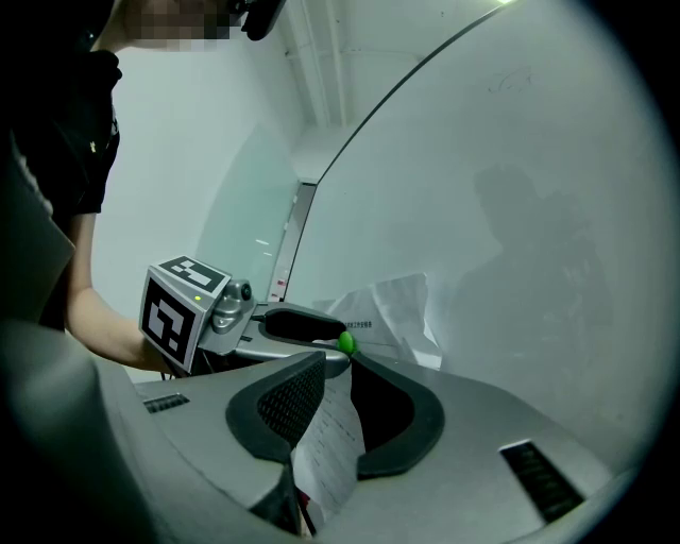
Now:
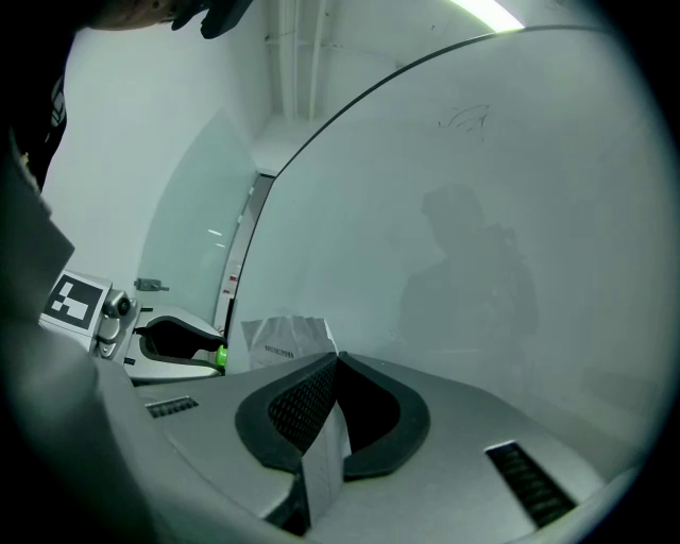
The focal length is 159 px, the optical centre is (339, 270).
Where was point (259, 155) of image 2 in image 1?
[299, 165]
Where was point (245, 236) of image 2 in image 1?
[292, 242]
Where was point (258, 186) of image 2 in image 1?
[301, 194]
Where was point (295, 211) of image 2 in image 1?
[348, 204]
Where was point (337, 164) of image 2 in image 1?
[389, 149]
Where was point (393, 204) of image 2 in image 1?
[469, 169]
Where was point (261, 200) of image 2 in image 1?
[306, 206]
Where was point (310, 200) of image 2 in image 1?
[364, 189]
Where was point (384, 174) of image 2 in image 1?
[448, 145]
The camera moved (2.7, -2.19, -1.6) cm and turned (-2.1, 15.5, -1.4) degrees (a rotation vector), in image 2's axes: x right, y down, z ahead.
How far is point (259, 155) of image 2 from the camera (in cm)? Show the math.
Match in image 1: (299, 165)
Lens distortion: too large to triangulate
Depth by eye ≈ 150.3 cm
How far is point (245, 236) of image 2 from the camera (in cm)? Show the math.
Match in image 1: (292, 242)
Lens distortion: too large to triangulate
Depth by eye ≈ 160.7 cm
